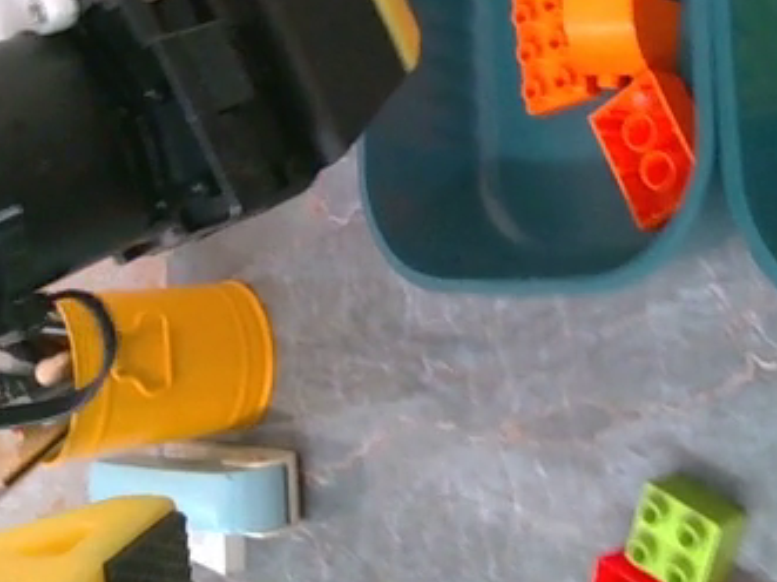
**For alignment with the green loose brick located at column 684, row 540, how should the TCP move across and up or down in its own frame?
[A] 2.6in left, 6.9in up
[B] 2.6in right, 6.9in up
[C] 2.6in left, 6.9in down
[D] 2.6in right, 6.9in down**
D

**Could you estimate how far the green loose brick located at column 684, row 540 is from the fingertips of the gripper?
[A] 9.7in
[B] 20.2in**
A

